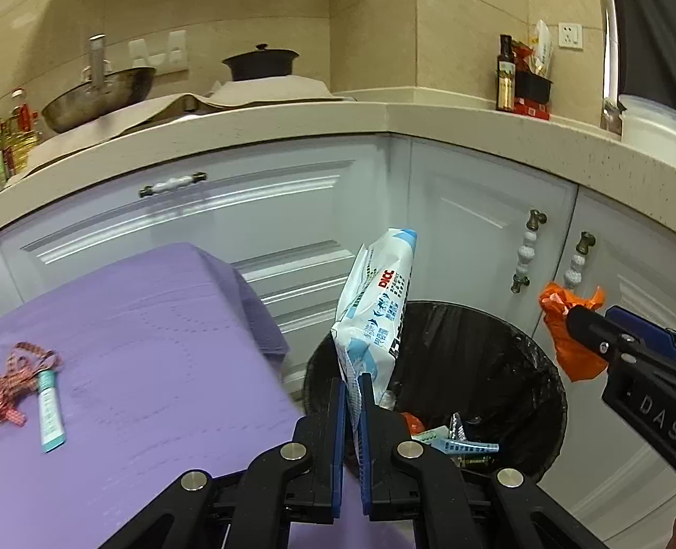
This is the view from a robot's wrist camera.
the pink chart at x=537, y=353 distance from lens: Not in this picture
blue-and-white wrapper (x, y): x=379, y=317
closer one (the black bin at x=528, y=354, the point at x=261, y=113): The black bin at x=528, y=354
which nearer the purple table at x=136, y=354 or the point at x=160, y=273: The purple table at x=136, y=354
